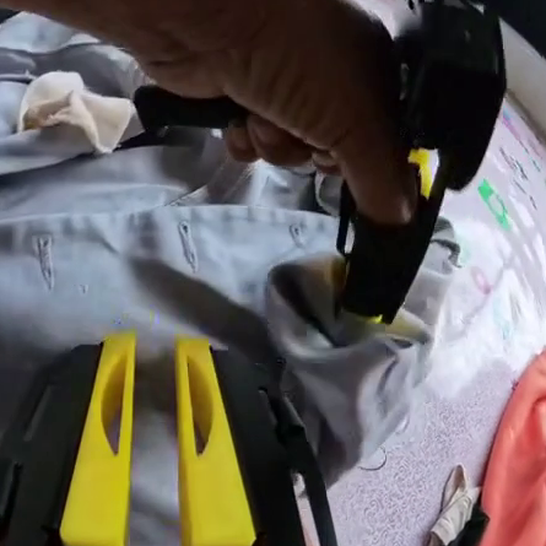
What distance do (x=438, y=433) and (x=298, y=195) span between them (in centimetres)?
25.7

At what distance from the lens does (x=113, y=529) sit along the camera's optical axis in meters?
0.047

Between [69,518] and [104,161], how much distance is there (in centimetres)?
26.8

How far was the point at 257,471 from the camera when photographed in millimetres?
68

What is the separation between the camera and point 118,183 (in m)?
0.252

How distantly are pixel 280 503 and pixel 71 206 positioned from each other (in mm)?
244

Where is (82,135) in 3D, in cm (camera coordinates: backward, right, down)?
(-22.8, -13.6, -11.2)

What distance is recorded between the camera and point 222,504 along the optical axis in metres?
0.059

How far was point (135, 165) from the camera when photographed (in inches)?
10.31

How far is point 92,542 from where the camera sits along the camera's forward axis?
0.140 ft

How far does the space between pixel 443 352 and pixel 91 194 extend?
0.363 metres

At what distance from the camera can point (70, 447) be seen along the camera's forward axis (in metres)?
0.059

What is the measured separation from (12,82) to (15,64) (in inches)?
1.27

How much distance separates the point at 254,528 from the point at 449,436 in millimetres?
327

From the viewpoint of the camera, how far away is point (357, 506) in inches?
9.23

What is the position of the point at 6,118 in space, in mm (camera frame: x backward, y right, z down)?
(-218, -208, -145)

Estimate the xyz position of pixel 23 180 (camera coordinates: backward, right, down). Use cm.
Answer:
(-21.8, -18.6, -8.2)

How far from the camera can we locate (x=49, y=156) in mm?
220
